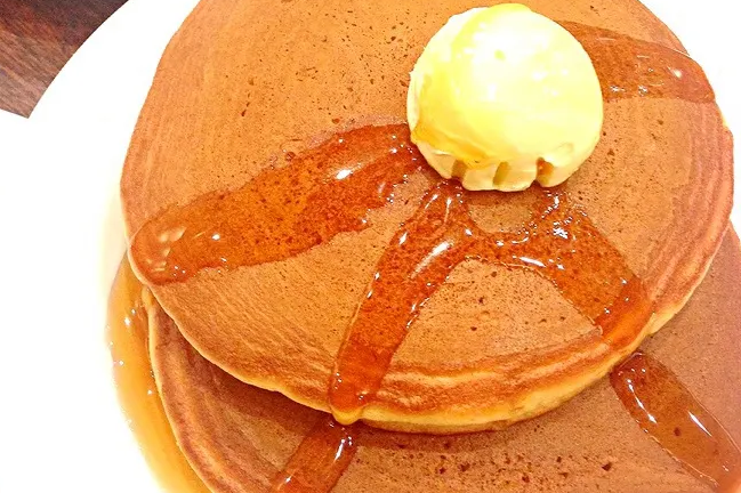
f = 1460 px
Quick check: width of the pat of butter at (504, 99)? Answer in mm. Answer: 42 millimeters
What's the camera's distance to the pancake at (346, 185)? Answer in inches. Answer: 12.7 inches
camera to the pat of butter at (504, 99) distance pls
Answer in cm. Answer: 31.2 centimeters
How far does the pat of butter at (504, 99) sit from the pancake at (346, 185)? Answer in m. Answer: 0.040 meters
